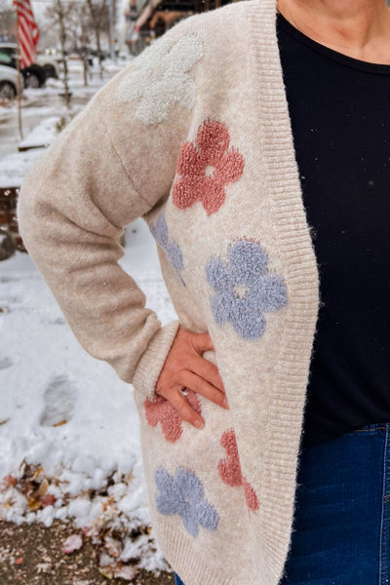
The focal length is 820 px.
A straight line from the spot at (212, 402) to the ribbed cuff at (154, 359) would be 0.108 meters long.
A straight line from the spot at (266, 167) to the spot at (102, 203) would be 0.223 meters long.
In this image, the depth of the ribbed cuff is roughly 1.060 meters.
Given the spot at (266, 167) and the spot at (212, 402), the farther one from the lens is the spot at (212, 402).
